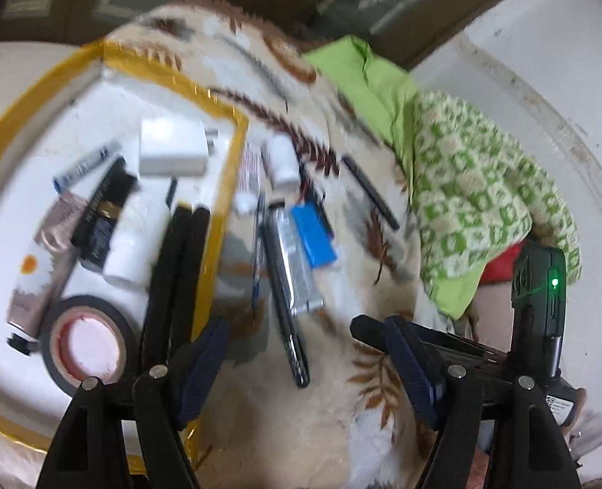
Let me know whether the spot at [148, 277] is farther from the camera than 9 centimetres. Yes or no?
=> Yes
For the spot at [150, 268] and the spot at [156, 49], which is farther from the camera?
=> Of the pair the spot at [150, 268] and the spot at [156, 49], the one farther out is the spot at [156, 49].
Measure how far the spot at [160, 163] and the spot at [148, 277] are from each other. Measure in centimeters.
=> The spot at [160, 163] and the spot at [148, 277] sit about 9.2 centimetres from each other.
The spot at [526, 228] vs the spot at [355, 268]: is the first one nearer the camera? Yes or no?
=> No
Compare the depth of the spot at [215, 138] and the spot at [160, 163]. Which is farther?
=> Comparing how far the spot at [215, 138] and the spot at [160, 163] are from the camera, the farther is the spot at [215, 138].
Kindly provide the distance between the spot at [150, 268] and the spot at [215, 138]. Measure in centimeters.
=> The distance of the spot at [150, 268] from the spot at [215, 138] is about 16.1 centimetres.
